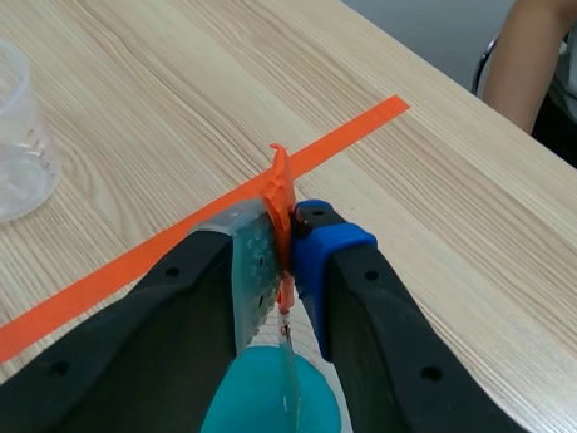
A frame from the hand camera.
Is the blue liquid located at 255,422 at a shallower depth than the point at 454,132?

Yes.

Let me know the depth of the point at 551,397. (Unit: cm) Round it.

About 29 centimeters.

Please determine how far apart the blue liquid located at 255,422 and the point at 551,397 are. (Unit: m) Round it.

I get 0.18 meters.

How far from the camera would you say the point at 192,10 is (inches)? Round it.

19 inches, roughly.

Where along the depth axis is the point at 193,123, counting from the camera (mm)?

Estimated at 397 millimeters.

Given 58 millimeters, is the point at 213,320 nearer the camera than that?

No.

